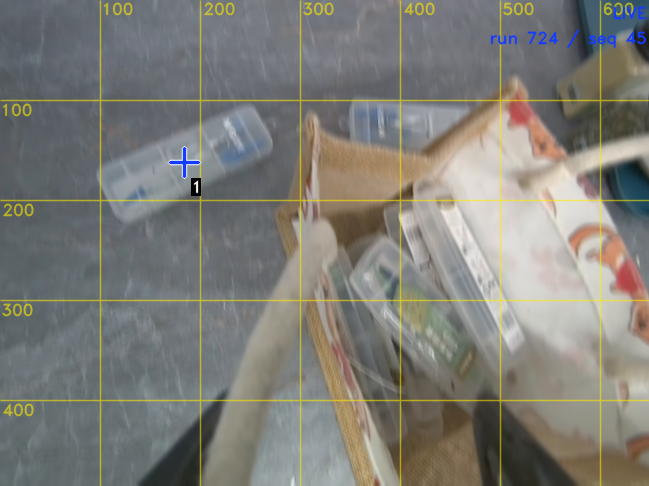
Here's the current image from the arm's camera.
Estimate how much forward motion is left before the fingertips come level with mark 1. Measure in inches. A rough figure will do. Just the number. 8
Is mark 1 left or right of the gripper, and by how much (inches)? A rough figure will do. left 5
